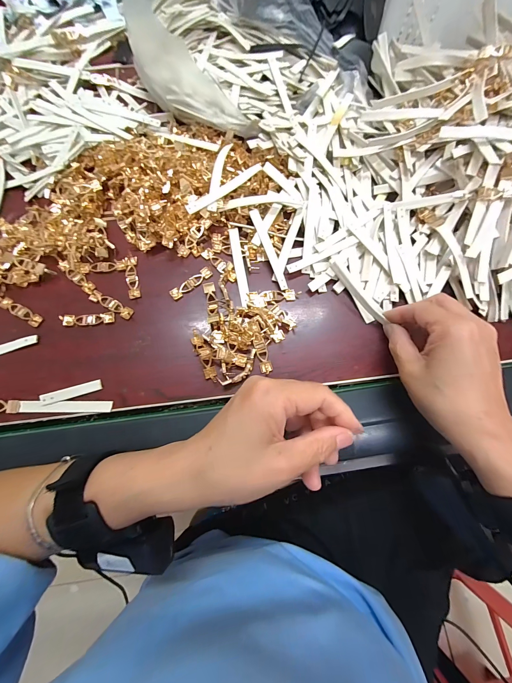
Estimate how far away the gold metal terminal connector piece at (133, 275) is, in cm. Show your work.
Endpoints: (130, 256), (134, 299)
Real size ≈ 4.7 cm
Size in pixels = √((134 - 130)² + (299 - 256)²) = 43 px
Focal length ≈ 280 px
Distance from the camera = focal length · real size / size in pixels = 280 · 4.7 / 43 = 30.6 cm
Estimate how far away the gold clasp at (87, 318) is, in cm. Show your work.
Endpoints: (61, 321), (115, 318)
Real size ≈ 5.6 cm
Size in pixels = √((115 - 61)² + (321 - 318)²) = 54 px
Distance from the camera = focal length · real size / size in pixels = 280 · 5.6 / 54 = 29.0 cm
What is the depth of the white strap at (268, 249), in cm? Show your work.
Endpoints: (252, 209), (285, 290)
Real size ≈ 9.5 cm
Size in pixels = √((285 - 252)² + (290 - 209)²) = 87 px
Distance from the camera = focal length · real size / size in pixels = 280 · 9.5 / 87 = 30.6 cm
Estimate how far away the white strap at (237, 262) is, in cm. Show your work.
Endpoints: (232, 228), (246, 305)
Real size ≈ 8.7 cm
Size in pixels = √((246 - 232)² + (305 - 228)²) = 78 px
Distance from the camera = focal length · real size / size in pixels = 280 · 8.7 / 78 = 31.2 cm
